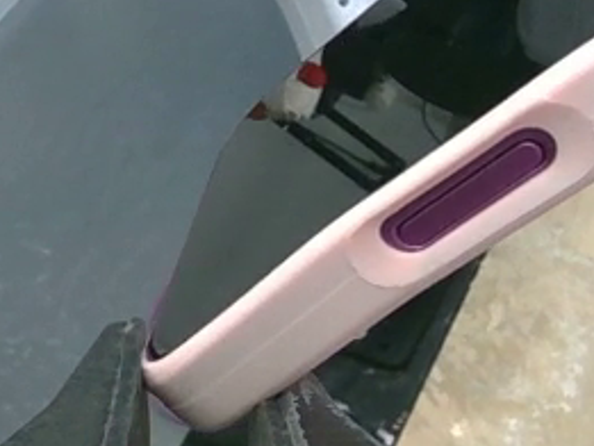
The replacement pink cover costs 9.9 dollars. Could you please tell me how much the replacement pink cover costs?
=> 9.9 dollars
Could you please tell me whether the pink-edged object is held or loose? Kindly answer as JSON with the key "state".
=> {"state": "held"}
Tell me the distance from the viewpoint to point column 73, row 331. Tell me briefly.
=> That's 63.1 cm.
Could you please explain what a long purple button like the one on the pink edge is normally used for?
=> It is normally pressed to control a device, for example to adjust its volume.
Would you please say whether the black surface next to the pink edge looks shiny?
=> Yes, it looks shiny.
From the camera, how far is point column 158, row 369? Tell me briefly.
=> It's roughly 12.0 cm from the lens.
